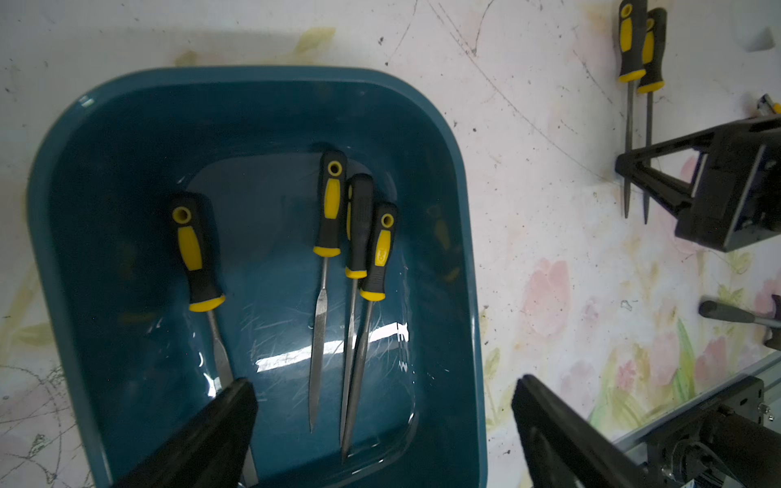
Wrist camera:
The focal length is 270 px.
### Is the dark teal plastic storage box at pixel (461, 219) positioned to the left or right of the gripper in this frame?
right

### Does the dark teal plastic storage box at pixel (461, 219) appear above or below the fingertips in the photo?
above

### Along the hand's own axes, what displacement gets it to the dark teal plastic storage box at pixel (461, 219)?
right: 3.8 cm, up: 3.4 cm, forward: 6.3 cm

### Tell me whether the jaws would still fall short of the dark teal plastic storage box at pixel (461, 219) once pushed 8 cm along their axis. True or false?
false

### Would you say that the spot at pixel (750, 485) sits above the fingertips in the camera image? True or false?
false

